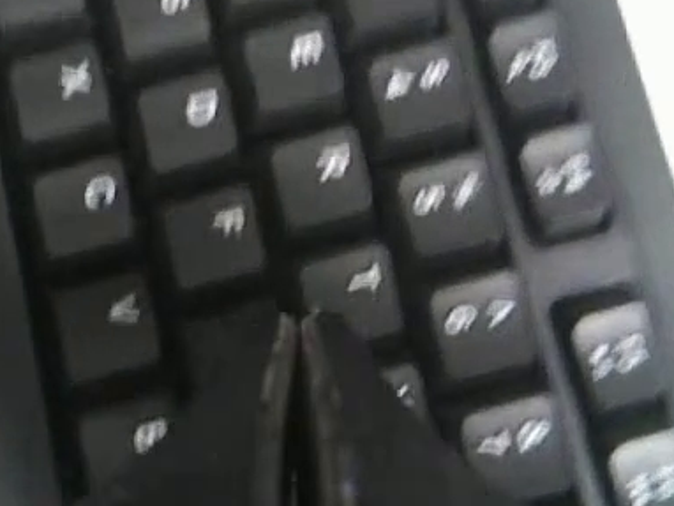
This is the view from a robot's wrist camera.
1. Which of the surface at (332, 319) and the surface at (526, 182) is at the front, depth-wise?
surface at (332, 319)
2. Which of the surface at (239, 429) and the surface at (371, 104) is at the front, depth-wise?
surface at (239, 429)
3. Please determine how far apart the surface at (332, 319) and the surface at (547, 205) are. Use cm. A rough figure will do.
4
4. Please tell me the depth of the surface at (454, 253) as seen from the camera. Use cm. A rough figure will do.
14
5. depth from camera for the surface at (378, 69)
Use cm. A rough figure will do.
14
